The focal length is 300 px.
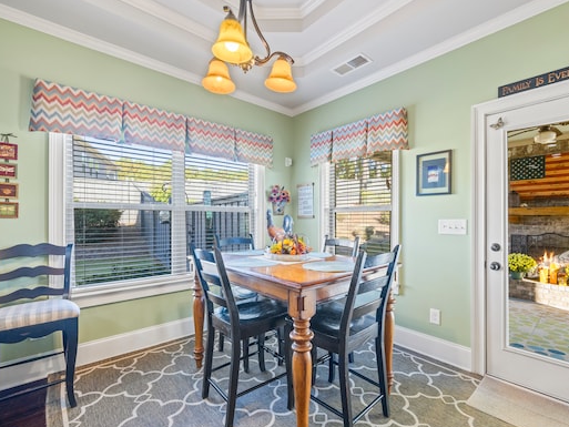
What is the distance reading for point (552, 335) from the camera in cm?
186

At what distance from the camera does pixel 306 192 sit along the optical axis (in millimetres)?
3738

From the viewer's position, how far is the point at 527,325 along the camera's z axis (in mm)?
1963

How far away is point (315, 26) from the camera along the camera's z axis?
8.02ft

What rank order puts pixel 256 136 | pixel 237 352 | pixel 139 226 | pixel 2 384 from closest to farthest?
pixel 237 352, pixel 2 384, pixel 139 226, pixel 256 136

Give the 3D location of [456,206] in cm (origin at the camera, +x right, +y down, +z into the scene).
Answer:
(142, -5, 232)

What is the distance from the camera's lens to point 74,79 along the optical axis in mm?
2542

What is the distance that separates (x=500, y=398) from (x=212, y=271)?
2.09 m

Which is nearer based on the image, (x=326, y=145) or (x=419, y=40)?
(x=419, y=40)

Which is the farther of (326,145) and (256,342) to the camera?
(326,145)

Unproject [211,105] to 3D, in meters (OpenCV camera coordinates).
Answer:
(-0.76, -1.15, 3.26)

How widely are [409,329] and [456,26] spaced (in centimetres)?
255

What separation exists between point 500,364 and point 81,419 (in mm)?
2814

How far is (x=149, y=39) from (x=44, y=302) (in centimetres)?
212

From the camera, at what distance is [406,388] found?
6.60 feet

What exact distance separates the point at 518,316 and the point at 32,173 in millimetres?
3741

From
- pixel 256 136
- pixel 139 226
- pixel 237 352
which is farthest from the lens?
pixel 256 136

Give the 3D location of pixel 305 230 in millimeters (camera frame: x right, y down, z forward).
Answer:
(289, 217, 3778)

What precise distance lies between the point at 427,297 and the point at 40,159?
3.31 meters

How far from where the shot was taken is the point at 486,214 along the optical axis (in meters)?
2.14

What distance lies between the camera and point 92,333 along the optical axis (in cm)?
259

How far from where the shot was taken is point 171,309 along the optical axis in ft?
9.79

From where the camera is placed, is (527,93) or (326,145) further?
(326,145)
